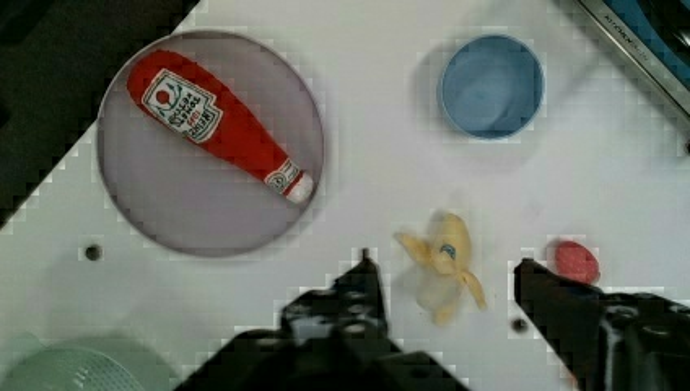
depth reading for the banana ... 55.4 cm
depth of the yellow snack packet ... Not in the image
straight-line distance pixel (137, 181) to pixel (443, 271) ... 34.9 cm
